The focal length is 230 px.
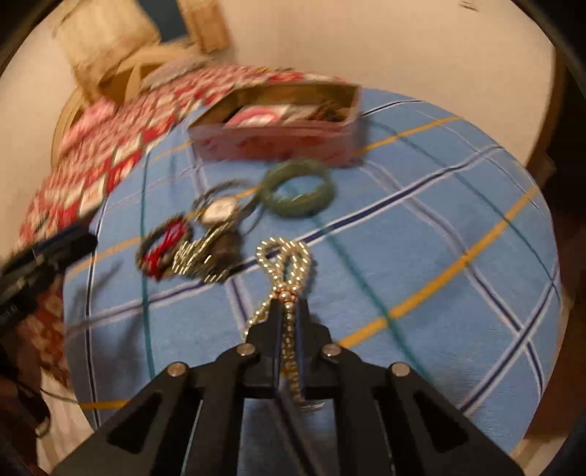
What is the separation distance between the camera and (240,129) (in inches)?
7.77

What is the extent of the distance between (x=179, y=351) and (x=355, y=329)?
0.110 metres

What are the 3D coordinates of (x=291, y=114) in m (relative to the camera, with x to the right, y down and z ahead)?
(0.007, -0.192, 0.278)

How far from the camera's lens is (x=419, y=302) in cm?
11.5

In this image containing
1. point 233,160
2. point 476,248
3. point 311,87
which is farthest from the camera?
point 311,87

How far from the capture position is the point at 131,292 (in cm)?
15.3

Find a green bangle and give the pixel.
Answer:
(299, 190)

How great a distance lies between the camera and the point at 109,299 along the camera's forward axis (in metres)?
0.150

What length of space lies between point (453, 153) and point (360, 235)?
0.169 metres

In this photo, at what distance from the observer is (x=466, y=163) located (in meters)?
0.170

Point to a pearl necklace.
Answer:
[284,264]

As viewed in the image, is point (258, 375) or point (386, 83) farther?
point (386, 83)

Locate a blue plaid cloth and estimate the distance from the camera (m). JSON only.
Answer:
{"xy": [421, 227], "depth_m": 0.143}

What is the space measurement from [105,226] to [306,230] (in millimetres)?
240

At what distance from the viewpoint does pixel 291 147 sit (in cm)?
19.9

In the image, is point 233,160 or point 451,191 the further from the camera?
point 233,160

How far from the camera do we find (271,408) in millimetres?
95

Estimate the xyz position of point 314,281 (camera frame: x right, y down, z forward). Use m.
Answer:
(0.017, 0.020, 0.139)

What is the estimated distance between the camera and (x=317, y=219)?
0.167 metres

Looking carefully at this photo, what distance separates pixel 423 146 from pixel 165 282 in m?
0.286
